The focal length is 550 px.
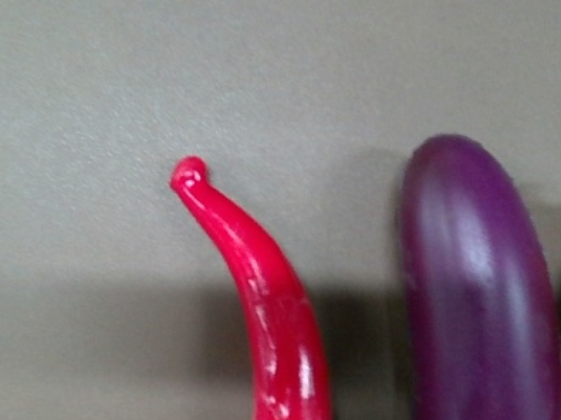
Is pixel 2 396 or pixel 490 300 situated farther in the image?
pixel 2 396

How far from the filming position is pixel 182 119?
0.569 feet

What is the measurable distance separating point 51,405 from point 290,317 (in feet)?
0.268

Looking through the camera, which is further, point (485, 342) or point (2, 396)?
point (2, 396)

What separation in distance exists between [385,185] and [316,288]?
39 millimetres

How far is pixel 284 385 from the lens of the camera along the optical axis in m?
0.151

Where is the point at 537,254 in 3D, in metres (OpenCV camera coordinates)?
(0.068, 0.012, 0.146)

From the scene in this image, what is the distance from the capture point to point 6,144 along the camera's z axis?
0.169 m

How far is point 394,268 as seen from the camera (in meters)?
0.176

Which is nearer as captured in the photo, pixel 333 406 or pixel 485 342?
pixel 485 342

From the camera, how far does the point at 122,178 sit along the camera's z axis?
0.171 m

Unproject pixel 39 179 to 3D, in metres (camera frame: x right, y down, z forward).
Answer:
(-0.075, -0.009, 0.169)

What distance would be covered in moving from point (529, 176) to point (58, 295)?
154mm

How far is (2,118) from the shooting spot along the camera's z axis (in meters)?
0.169

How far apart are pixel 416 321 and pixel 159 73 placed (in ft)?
0.352

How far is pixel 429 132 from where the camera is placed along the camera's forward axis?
178 millimetres

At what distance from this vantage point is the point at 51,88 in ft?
0.561

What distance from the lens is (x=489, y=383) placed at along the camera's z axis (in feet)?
0.452

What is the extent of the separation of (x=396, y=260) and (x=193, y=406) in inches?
3.13

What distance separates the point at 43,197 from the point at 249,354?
0.081 m

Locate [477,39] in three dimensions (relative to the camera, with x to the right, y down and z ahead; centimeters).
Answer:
(6.2, -5.4, 18.1)
